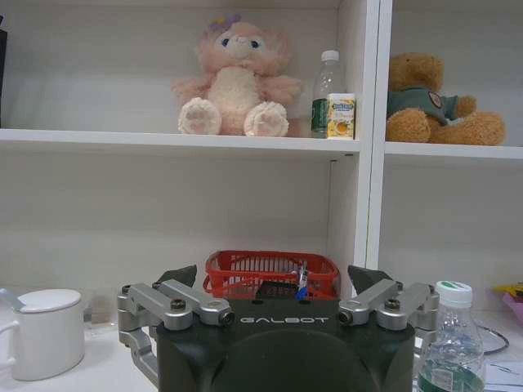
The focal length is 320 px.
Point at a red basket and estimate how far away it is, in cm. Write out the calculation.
Position in the image: (237, 273)
Endpoints: (208, 274), (338, 275)
Size in the image = sqrt((338 - 208)^2 + (275 - 274)^2) = 130 px
True size: about 23.4 cm
Distance = focal length * true size / size in the image = 320 * 23.4 / 130 = 57.6 cm
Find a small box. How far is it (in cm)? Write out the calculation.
Position in the image: (341, 104)
Endpoints: (328, 115), (354, 116)
Size in the image = sqrt((354 - 328)^2 + (116 - 115)^2) = 26 px
True size: about 4.2 cm
Distance = focal length * true size / size in the image = 320 * 4.2 / 26 = 51.7 cm
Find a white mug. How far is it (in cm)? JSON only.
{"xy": [47, 324], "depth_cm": 42.4}
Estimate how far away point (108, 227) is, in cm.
76.0
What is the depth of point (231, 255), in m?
0.733
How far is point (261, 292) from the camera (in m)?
0.501
